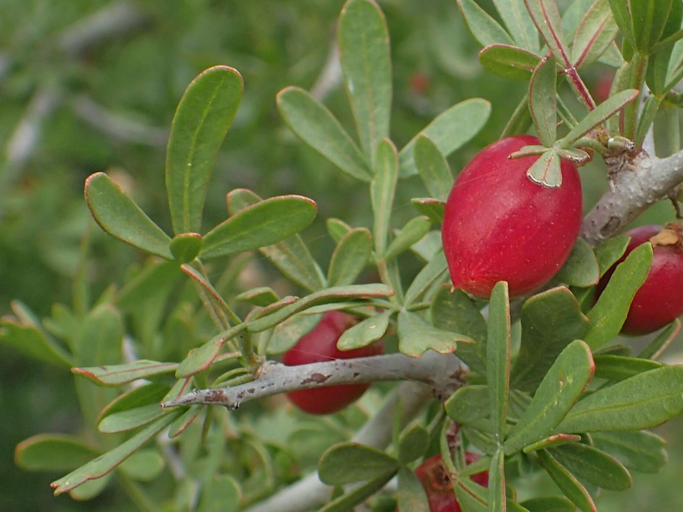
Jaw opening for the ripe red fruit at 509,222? Something like 0.5 inches.
